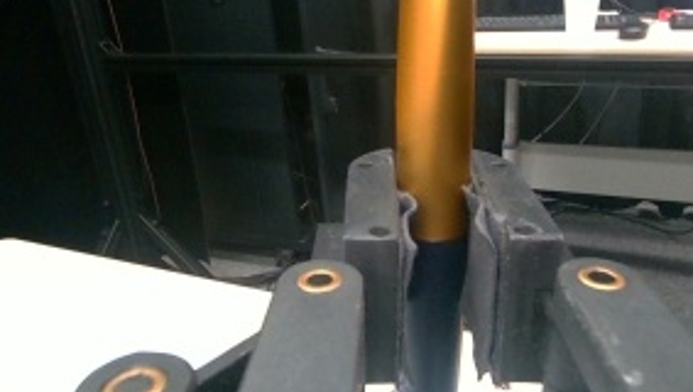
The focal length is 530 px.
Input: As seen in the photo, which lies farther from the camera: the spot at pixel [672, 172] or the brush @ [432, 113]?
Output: the spot at pixel [672, 172]
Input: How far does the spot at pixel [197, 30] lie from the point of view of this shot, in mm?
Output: 1496 mm
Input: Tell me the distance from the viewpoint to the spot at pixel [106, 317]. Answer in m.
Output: 0.451 m
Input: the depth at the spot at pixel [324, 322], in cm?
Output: 6.4 cm
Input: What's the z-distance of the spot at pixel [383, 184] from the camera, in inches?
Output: 3.8 in
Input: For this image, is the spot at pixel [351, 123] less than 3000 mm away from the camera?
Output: yep
